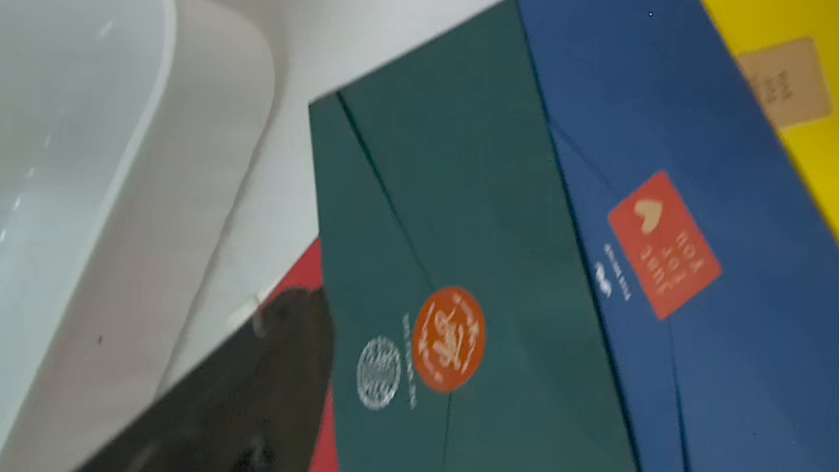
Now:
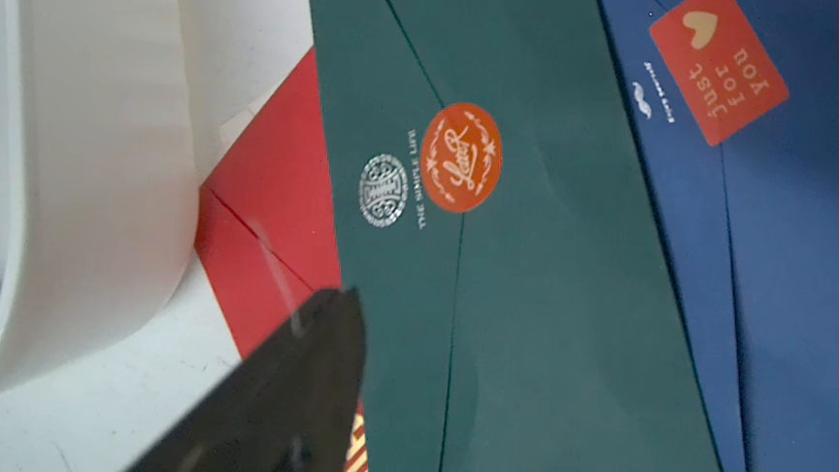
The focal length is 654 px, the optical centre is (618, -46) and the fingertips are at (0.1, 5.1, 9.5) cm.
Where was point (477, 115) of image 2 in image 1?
[463, 297]
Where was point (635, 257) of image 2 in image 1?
[599, 425]
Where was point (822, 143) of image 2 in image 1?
[750, 313]
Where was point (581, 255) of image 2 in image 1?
[554, 426]
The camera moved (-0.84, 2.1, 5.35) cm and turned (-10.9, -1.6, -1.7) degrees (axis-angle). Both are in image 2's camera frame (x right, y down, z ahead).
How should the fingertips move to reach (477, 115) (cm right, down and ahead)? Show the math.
In image 1: (463, 297)
Lens distortion: small, but non-square pixels can throw off triangulation
Depth by eye ≈ 20.9 cm
Right of the camera ≈ -4.5 cm
Down from the camera ≈ 4.8 cm
From the fingertips = (right, down, depth) − fingertips = (-4.5, 4.8, 20.9) − (0.1, 5.1, 9.5) = (-4.6, -0.3, 11.4) cm
Is that point where the fingertips would close? no
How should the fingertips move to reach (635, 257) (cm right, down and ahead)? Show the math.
In image 1: (599, 425)
Lens distortion: small
Corrected for the turn = (599, 425) rotated by (10.9, 1.6, 1.7) degrees = (608, 256)
Shift in x = 608 − 635 = -27 px
Pixels from centre = 608 − 618 = -10 px
Depth = (focal length × move right − pixels from centre × move ahead) / shift = (654 × (-0.84) − (-10) × 5.35) / (-27) = (-549.36 − (-53.5)) / (-27) = -495.86 / (-27) = 18.4 cm
Right of the camera ≈ 0.5 cm
Down from the camera ≈ 8.0 cm
From the fingertips = (right, down, depth) − fingertips = (0.5, 8.0, 18.4) − (0.1, 5.1, 9.5) = (0.4, 2.9, 8.9) cm
Is that point where the fingertips would close? no
